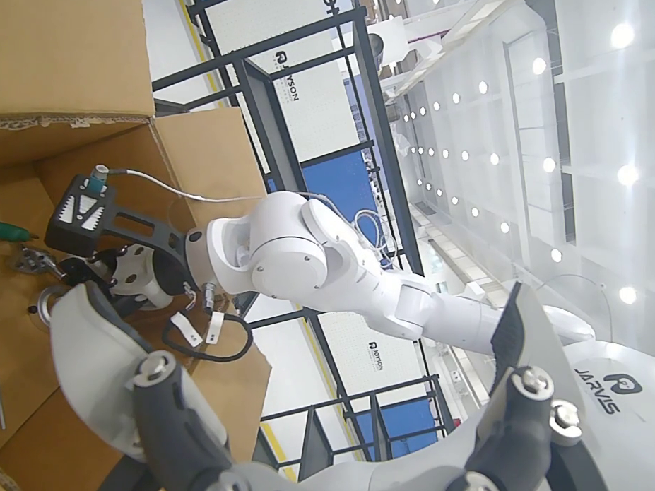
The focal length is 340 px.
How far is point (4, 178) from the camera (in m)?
0.325
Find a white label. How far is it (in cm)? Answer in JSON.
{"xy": [195, 337], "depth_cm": 33.7}
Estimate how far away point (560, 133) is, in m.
4.732
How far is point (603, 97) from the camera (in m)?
4.051
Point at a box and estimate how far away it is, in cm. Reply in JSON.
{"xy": [34, 68], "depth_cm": 20.0}
